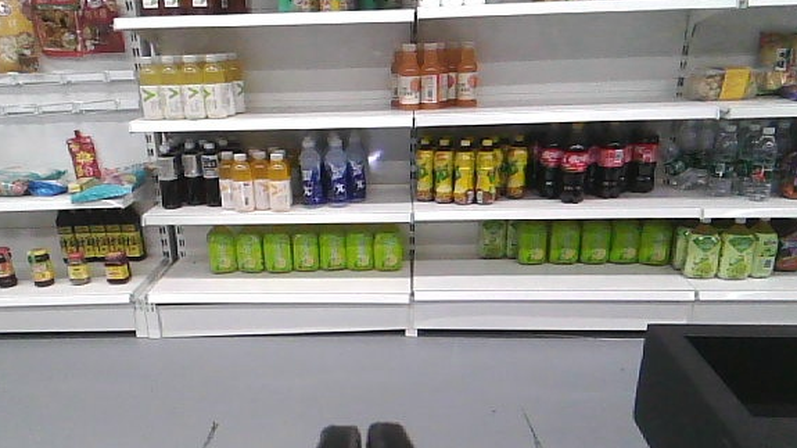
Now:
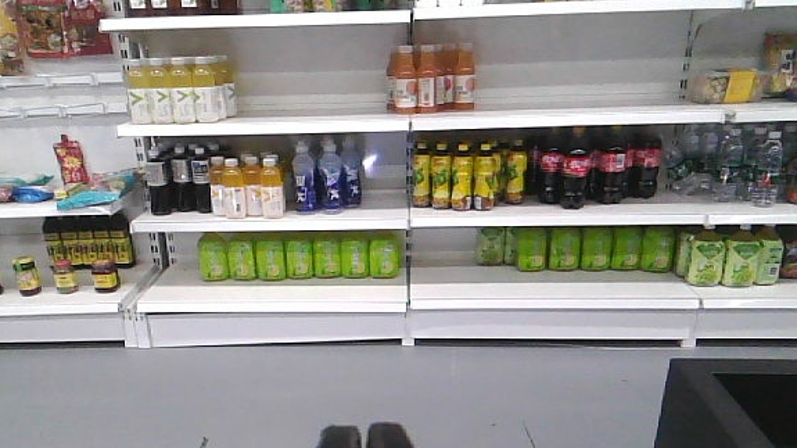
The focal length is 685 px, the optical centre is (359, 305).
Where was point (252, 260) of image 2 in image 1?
[260, 252]
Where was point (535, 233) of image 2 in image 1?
[536, 227]
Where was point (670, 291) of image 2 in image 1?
[667, 284]
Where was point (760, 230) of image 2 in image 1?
[755, 224]
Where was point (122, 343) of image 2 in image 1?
[134, 333]
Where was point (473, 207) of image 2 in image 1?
[475, 201]
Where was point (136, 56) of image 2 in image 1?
[147, 54]
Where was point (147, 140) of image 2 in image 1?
[158, 136]
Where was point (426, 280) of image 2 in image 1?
[429, 273]
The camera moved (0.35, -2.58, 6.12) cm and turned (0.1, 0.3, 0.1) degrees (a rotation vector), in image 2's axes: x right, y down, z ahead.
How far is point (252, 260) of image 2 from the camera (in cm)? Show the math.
Same point in image 1: (260, 252)
Lens distortion: small
Corrected for the turn = (260, 252) rotated by (-0.1, -0.3, -0.1) degrees = (256, 253)
Shift in y = 253 − 260 = -7 px, too small to triangulate
Depth by eye ≈ 234.0 cm
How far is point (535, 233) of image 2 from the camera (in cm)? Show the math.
Same point in image 1: (536, 227)
Lens distortion: small
Corrected for the turn = (536, 227) rotated by (-0.1, -0.3, -0.1) degrees = (532, 228)
Shift in y = 228 − 233 = -5 px, too small to triangulate
Depth by eye ≈ 228.3 cm
